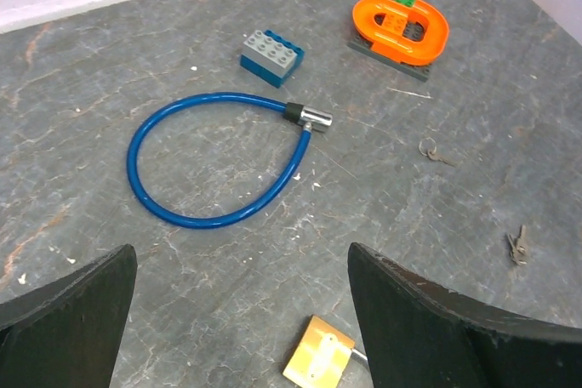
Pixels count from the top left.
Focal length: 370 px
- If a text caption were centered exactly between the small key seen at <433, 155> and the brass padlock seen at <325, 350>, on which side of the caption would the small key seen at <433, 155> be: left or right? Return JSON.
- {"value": "right"}
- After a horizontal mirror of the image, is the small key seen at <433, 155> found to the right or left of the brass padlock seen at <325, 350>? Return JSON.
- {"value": "left"}
